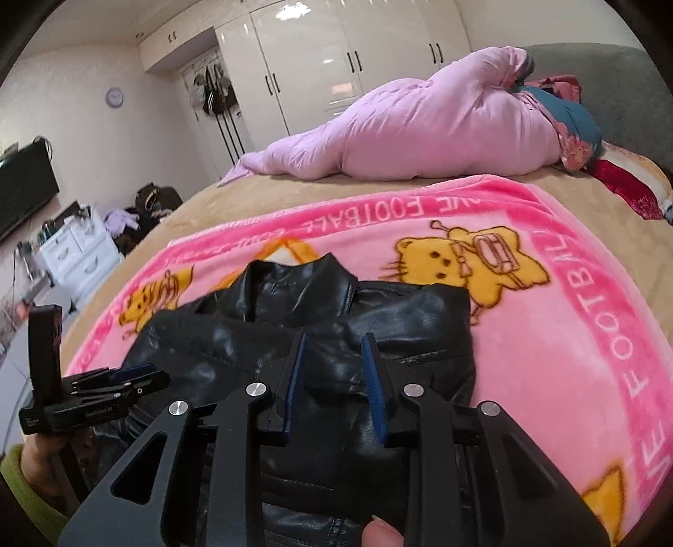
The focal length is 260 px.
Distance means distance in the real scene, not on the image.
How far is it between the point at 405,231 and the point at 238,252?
0.31 meters

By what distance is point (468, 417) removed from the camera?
0.07 m

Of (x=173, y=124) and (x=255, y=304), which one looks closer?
(x=255, y=304)

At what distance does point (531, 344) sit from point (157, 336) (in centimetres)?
44.7

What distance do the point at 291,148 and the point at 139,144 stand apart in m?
2.17

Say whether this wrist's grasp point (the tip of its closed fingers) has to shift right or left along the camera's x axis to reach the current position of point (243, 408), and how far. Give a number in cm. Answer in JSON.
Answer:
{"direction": "left", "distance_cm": 2.8}

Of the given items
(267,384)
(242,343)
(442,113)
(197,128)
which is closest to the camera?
(267,384)

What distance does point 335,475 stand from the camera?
12.9 cm

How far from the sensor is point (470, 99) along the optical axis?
0.45 m

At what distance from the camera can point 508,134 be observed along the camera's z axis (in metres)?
0.47

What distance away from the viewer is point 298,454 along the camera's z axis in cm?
14.9

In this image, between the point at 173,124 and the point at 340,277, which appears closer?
the point at 340,277

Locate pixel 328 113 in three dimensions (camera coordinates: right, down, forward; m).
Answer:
(-0.055, -1.544, 2.085)

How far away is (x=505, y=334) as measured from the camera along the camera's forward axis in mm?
214

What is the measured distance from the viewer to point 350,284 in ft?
1.01

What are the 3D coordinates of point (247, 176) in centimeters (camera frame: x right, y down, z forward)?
(-50.3, -58.5, 135.5)

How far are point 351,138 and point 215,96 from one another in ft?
9.29

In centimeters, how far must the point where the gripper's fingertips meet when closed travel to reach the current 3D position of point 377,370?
4.2

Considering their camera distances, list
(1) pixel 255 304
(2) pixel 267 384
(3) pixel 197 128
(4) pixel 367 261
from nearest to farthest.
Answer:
(2) pixel 267 384, (1) pixel 255 304, (4) pixel 367 261, (3) pixel 197 128

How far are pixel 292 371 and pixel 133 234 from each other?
192.7 cm

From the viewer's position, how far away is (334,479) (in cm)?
12.7

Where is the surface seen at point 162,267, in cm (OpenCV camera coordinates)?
(-46.0, -2.5, 57.8)

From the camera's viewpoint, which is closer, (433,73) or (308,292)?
(308,292)

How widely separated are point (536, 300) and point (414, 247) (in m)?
0.19

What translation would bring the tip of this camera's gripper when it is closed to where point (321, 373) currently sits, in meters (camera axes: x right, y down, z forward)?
(-0.011, 0.039, 0.063)

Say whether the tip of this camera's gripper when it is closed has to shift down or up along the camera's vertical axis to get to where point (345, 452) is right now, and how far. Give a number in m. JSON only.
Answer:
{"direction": "down", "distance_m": 0.077}

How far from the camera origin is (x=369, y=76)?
1826 mm
